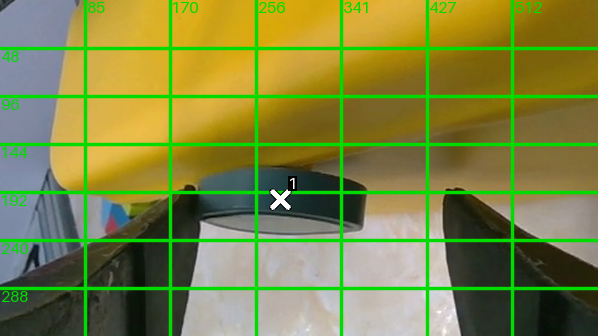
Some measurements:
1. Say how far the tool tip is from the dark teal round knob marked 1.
Close to 1.1 inches.
